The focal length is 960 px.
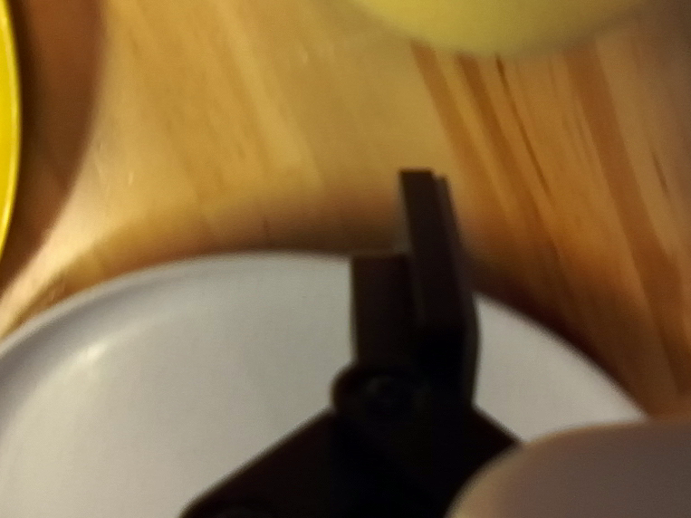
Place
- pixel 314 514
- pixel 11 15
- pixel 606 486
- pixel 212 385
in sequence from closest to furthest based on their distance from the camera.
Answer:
pixel 606 486 < pixel 314 514 < pixel 11 15 < pixel 212 385

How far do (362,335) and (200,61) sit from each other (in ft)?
0.480

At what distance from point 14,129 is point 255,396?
0.104 metres

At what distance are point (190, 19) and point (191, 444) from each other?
0.129 m

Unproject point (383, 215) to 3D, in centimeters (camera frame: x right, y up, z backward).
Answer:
(1.0, 1.2, -26.2)

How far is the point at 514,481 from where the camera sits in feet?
0.250

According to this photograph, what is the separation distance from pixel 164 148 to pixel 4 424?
10.4cm

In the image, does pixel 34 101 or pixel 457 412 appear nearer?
pixel 457 412

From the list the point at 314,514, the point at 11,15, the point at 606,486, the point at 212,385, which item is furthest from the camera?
the point at 212,385

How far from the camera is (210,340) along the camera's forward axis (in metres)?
0.279

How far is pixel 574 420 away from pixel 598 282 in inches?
1.72

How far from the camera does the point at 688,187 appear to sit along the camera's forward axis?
0.252m

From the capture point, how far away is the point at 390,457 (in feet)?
0.316

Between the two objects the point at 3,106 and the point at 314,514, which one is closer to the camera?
the point at 314,514

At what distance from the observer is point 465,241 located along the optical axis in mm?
263

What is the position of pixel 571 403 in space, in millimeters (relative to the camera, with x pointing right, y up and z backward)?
(65, -41, -279)

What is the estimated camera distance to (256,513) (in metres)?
0.096

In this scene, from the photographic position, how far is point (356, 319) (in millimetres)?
125

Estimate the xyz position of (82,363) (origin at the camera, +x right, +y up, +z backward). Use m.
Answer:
(-0.078, -0.031, -0.285)

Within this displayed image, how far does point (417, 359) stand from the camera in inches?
4.30

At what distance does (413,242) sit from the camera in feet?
0.407

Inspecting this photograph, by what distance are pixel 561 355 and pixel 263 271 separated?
0.083m

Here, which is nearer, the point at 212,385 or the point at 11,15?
the point at 11,15
